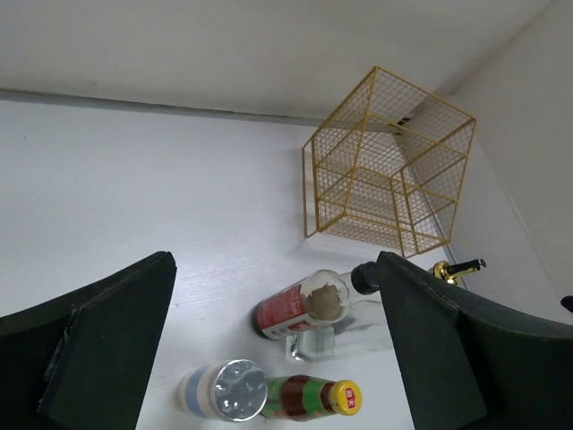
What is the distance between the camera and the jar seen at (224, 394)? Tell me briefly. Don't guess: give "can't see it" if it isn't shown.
It's 13.1 inches away.

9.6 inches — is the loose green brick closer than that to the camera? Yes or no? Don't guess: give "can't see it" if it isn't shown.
can't see it

